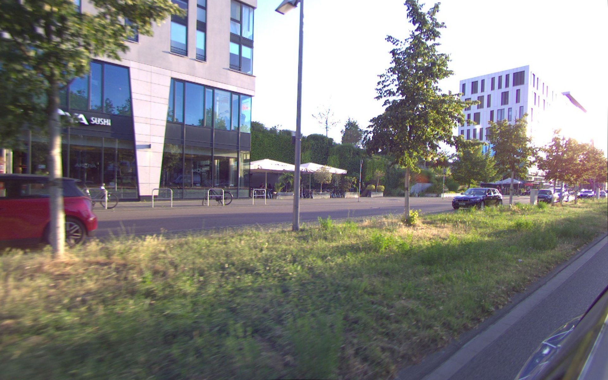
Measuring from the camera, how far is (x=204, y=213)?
42.3 feet

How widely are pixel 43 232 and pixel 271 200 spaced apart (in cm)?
1478

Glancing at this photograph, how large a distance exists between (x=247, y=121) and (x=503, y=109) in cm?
5740

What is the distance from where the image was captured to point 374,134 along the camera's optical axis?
941cm

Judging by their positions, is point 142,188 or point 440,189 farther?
point 440,189

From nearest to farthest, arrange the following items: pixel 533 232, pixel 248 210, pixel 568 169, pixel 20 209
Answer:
pixel 20 209
pixel 533 232
pixel 248 210
pixel 568 169

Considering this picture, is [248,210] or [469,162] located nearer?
[248,210]

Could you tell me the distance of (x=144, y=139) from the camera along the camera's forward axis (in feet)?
56.6

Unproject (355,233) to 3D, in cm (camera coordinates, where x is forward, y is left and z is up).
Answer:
(787, -139, -113)

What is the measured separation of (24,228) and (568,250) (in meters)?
11.0

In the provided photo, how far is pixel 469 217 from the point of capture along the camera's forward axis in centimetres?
1181

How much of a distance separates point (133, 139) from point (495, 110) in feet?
240

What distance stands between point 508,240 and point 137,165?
1690 centimetres

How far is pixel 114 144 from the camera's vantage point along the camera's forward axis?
16.8 meters

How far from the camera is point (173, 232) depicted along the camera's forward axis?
8.61 meters

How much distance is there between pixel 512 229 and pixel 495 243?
2695 mm

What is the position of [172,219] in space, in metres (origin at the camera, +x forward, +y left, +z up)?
(10.93, 4.44, -1.12)

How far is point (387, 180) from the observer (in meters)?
37.3

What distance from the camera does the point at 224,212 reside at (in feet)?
45.6

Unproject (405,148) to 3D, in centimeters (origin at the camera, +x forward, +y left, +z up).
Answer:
(928, -310, 109)

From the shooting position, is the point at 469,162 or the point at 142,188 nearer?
the point at 142,188

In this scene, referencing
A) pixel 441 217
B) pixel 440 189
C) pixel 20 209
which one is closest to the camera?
pixel 20 209

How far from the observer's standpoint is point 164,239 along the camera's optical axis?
739 cm
